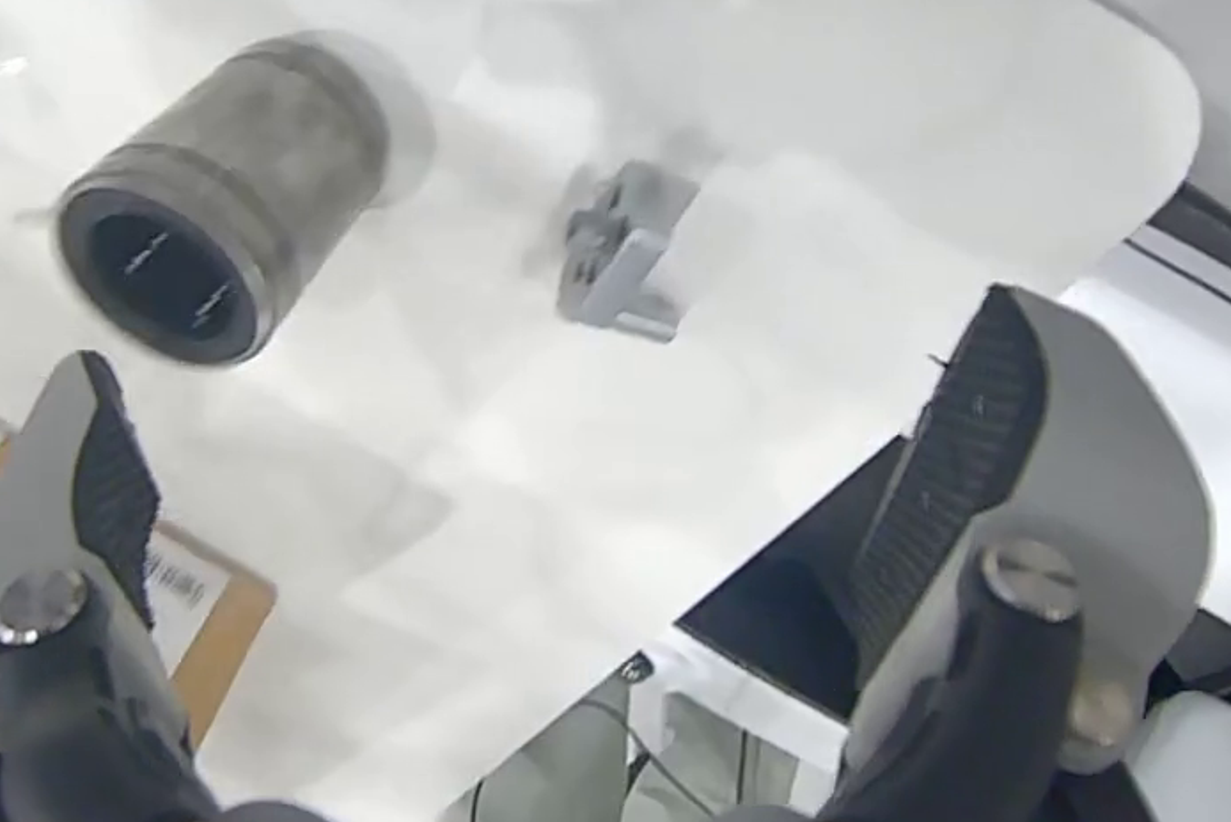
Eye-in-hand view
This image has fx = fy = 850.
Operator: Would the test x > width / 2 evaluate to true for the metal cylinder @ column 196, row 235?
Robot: no
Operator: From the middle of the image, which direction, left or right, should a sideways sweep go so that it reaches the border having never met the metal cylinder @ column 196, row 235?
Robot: right
